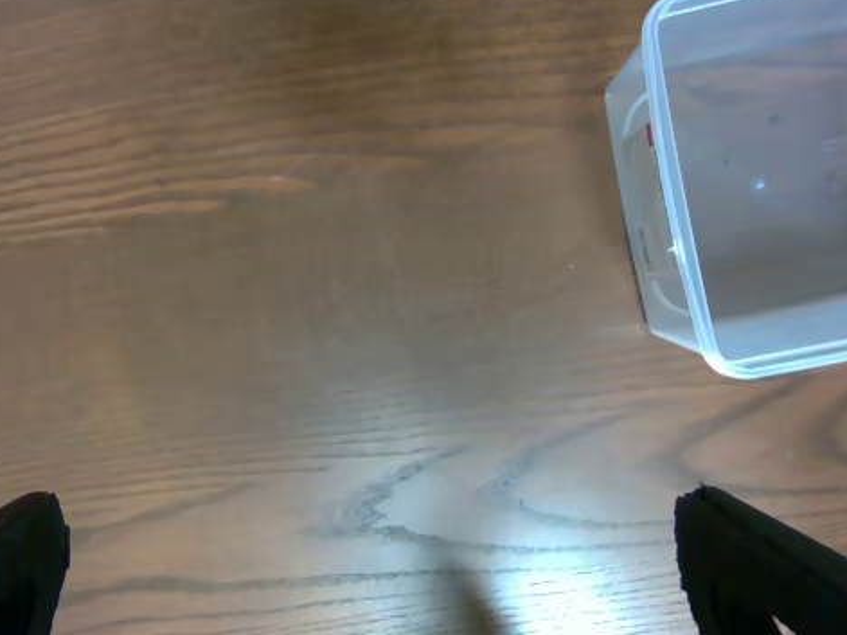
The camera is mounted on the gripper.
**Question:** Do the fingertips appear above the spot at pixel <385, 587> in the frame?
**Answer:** Yes.

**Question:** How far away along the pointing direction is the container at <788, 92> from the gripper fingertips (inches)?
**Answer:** 12.3 inches.

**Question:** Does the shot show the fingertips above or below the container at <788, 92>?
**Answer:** Below.

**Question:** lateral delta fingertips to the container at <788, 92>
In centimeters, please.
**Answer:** Right: 24.5 centimeters.

